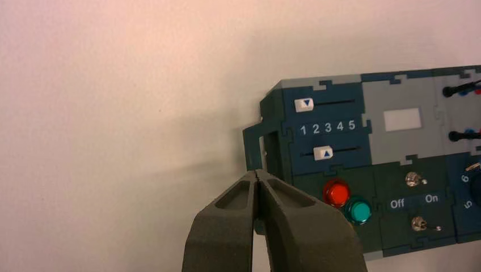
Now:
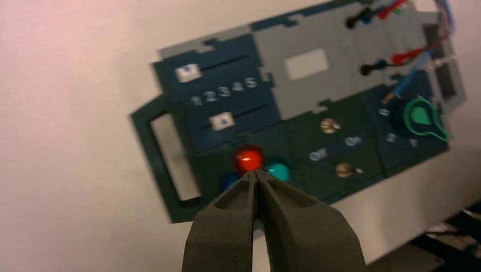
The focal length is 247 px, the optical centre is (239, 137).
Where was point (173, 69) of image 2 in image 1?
[292, 99]
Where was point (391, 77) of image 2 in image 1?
[476, 148]
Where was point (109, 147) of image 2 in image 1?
[199, 150]
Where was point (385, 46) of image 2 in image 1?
[476, 118]
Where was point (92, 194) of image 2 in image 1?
[174, 189]
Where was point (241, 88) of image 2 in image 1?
[341, 127]
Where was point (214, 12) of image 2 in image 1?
[315, 55]
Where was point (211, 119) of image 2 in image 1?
[315, 149]
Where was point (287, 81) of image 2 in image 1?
[383, 131]
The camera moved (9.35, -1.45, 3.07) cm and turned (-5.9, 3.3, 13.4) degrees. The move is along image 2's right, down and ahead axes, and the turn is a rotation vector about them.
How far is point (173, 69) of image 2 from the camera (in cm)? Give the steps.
Match in image 1: (292, 99)
Lens distortion: small
With the camera's turn undone = (292, 99) rotated by (5.9, -3.3, -13.4) degrees = (265, 63)
Parallax in x = 265 - 173 = 92 px
Pixels from centre = 265 - 239 = 26 px
Depth = (focal length · move right - pixels from centre · move ahead) / parallax = (247 · 9.35 - 26 · 3.07) / 92 = (2309.45 - 79.82) / 92 = 2229.63 / 92 = 24.2 cm
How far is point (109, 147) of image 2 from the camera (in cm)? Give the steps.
Match in image 1: (199, 150)
Lens distortion: small
With the camera's turn undone = (199, 150) rotated by (5.9, -3.3, -13.4) degrees = (186, 135)
Parallax in x = 186 - 109 = 77 px
Pixels from centre = 186 - 239 = -53 px
Depth = (focal length · move right - pixels from centre · move ahead) / parallax = (247 · 9.35 - (-53) · 3.07) / 77 = (2309.45 - (-162.71)) / 77 = 2472.16 / 77 = 32.1 cm
